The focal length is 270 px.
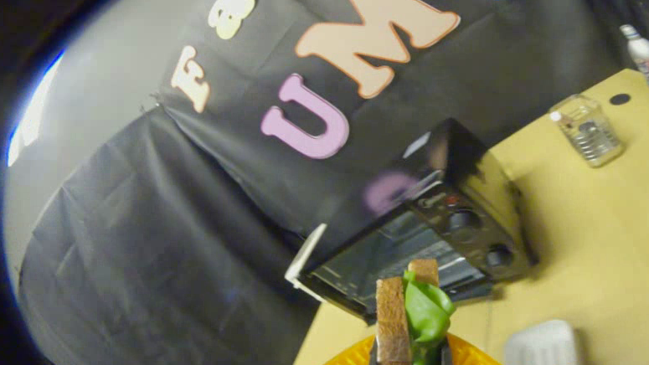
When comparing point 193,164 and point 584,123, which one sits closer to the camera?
point 584,123

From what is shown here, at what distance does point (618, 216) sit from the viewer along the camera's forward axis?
0.189 meters

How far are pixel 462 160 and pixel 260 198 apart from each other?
1.016 meters

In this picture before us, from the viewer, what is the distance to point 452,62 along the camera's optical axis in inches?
22.17

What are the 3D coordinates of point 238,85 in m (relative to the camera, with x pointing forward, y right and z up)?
(0.904, -0.335, 0.403)

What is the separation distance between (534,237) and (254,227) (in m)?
1.061

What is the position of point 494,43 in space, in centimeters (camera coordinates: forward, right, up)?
(48.1, 34.8, 41.0)

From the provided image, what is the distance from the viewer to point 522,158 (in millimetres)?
506

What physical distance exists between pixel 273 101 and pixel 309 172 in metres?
0.322

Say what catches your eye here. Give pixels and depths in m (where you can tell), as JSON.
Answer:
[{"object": "white ribbed rectangular block", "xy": [546, 354], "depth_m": 0.128}, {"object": "clear glass jar", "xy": [588, 130]}]

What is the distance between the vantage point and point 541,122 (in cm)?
54.8

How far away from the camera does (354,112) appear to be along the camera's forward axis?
0.776 metres

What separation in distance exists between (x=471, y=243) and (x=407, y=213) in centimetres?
8.1

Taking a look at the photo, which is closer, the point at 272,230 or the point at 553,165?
the point at 553,165

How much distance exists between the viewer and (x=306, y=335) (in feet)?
3.223

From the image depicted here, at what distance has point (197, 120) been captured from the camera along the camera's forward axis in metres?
1.110

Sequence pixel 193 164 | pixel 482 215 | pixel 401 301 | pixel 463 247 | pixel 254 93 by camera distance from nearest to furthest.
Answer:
pixel 401 301
pixel 482 215
pixel 463 247
pixel 254 93
pixel 193 164

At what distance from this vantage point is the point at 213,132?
3.626 feet
